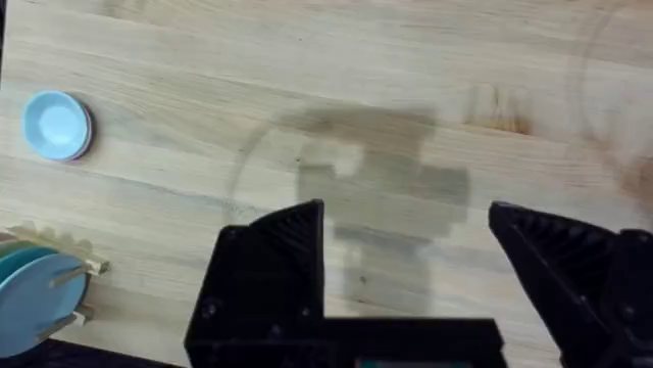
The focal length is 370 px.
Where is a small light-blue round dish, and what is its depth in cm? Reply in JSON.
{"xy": [57, 127], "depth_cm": 45.3}
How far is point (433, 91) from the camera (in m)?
0.421
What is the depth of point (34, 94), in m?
0.460
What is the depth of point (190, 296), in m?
0.466
